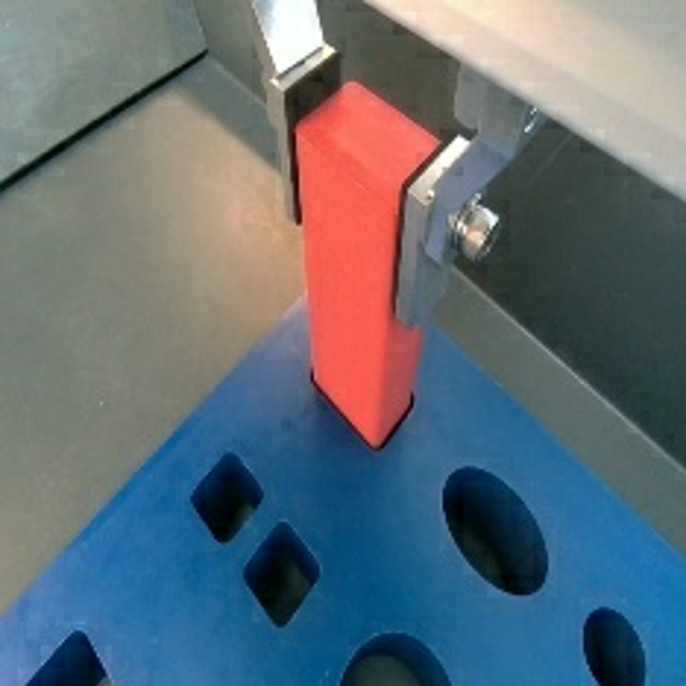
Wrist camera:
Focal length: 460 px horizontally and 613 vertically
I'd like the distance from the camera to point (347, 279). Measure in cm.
14.3 centimeters
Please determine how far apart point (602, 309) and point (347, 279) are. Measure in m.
0.182 meters
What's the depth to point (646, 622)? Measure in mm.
172 millimeters
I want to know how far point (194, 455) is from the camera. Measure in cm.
19.2 centimeters
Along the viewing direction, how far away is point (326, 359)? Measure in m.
0.184 meters
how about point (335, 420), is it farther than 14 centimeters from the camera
yes
